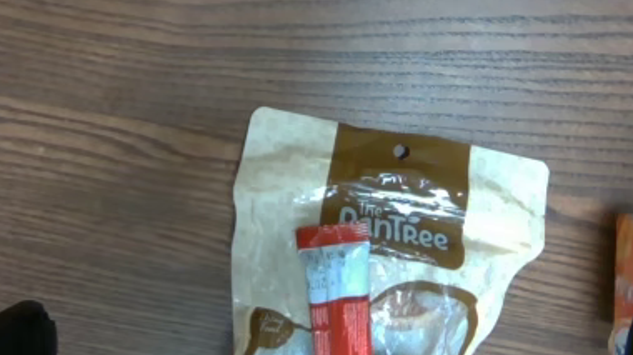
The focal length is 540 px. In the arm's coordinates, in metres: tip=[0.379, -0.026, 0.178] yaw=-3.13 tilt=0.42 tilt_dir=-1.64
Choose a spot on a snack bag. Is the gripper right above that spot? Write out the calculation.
Snack bag: pixel (443, 197)
Spot straight below the gripper: (318, 200)
Offset right in the image ≈ 0.060 m
Offset up in the image ≈ 0.001 m
Image right, in the arm's axes = (cos(yaw), sin(yaw)) = (cos(-3.13), sin(-3.13)) = (-1.000, -0.012)
Image up, in the arm's axes = (-sin(yaw), cos(yaw)) = (0.012, -1.000)
Move = offset right × image right + offset up × image up = 0.060 × (-1.000, -0.012) + 0.001 × (0.012, -1.000) = (-0.060, -0.002) m
Goal = tip + move = (0.379, -0.026) + (-0.060, -0.002) = (0.319, -0.028) m
Distance to move = √((-0.060)² + (-0.002)²) = 0.060 m
Lined up (within 0.02 m)? 0.060 ≥ 0.02, so no
